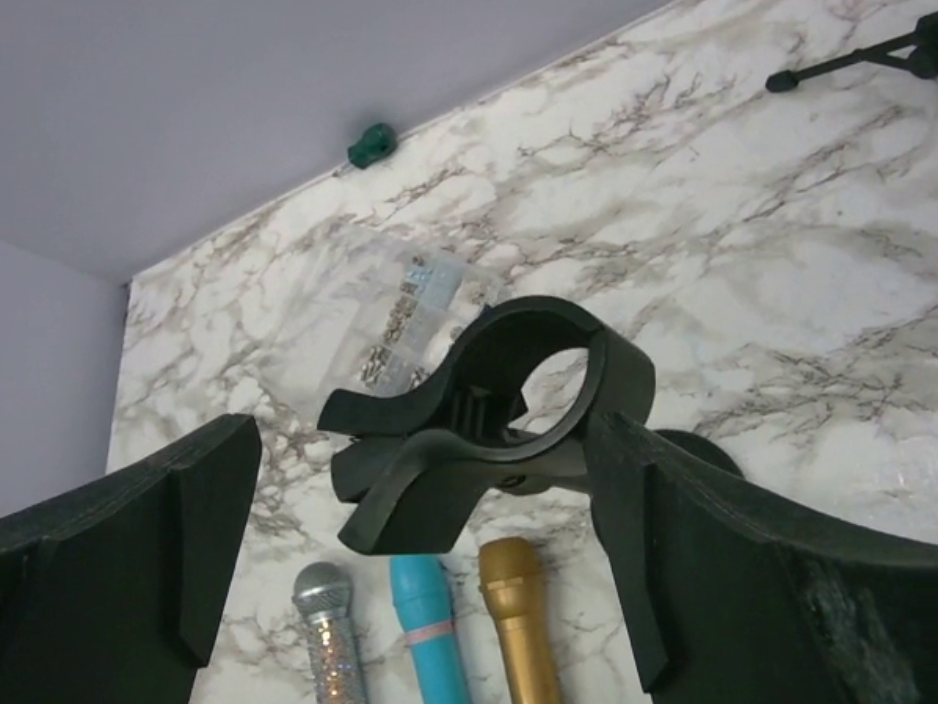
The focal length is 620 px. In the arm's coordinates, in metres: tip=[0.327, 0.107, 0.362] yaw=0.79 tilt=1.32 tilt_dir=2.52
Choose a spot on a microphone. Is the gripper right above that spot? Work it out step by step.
Microphone: pixel (422, 602)
Going straight down, the gripper lands at: (453, 440)
Offset right in the image ≈ -0.208 m
Offset up in the image ≈ -0.037 m
Image right, in the arm's axes = (cos(yaw), sin(yaw)) = (cos(0.79), sin(0.79)) = (0.704, 0.710)
Image up, in the arm's axes = (-sin(yaw), cos(yaw)) = (-0.710, 0.704)
Move = offset right · image right + offset up · image up = -0.208 · (0.704, 0.710) + (-0.037) · (-0.710, 0.704) = (-0.120, -0.174) m
New position = tip + move = (0.327, 0.107) + (-0.120, -0.174) = (0.207, -0.067) m
Distance to move = √((-0.120)² + (-0.174)²) = 0.211 m
Lined up (within 0.02 m)? 0.211 ≥ 0.02, so no
